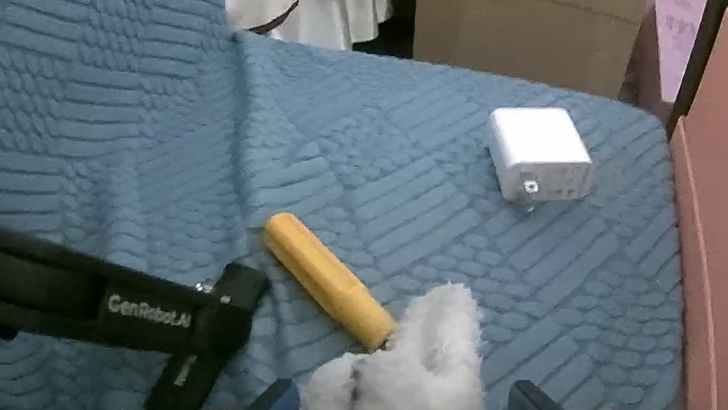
Can I get the width of the white charger at (542, 160)? Use centimeters. Return JSON.

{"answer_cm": 5.5}

